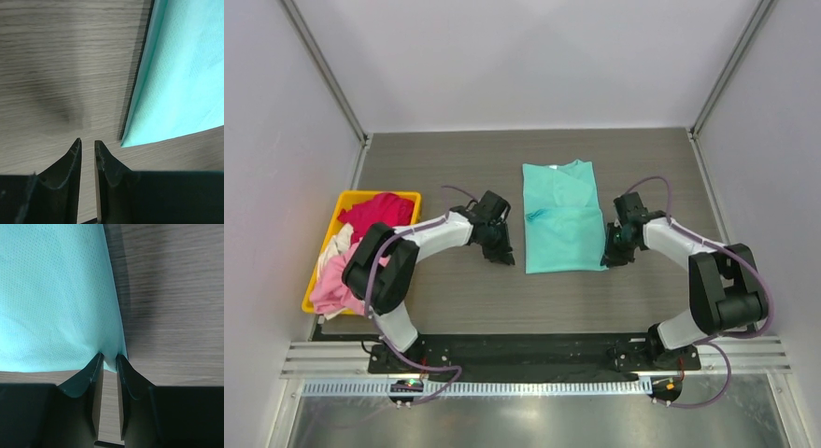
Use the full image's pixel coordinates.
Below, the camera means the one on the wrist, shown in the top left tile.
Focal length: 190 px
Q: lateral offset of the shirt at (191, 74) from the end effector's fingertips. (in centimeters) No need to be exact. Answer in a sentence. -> To be in line with the shirt at (191, 74), the fingertips should slide 8cm to the right.
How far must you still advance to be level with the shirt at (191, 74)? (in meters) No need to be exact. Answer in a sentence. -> In the gripper's forward direction, the gap from the tips to the shirt at (191, 74) measures 0.05m.
